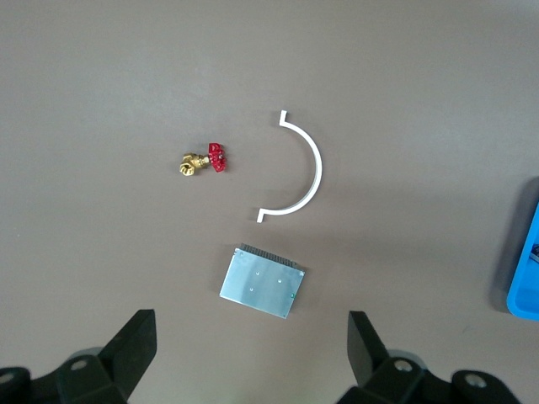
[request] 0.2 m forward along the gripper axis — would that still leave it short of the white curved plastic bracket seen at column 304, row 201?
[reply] yes
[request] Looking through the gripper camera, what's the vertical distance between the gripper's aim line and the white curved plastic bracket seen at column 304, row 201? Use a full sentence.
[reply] Relative to where the jaws point in the wrist view, the white curved plastic bracket seen at column 304, row 201 is 0.033 m up.
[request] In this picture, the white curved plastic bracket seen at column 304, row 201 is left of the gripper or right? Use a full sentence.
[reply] The white curved plastic bracket seen at column 304, row 201 lies to the gripper's right.
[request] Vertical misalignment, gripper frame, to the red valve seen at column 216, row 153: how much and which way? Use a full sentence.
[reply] The gripper's vertical error to the red valve seen at column 216, row 153, expressed in its own frame, is 0.115 m up.
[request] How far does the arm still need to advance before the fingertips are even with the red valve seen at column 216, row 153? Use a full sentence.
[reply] Along the tool axis, the red valve seen at column 216, row 153 sits beyond the tool tip by 0.389 m.
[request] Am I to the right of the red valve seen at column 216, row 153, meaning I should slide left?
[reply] yes
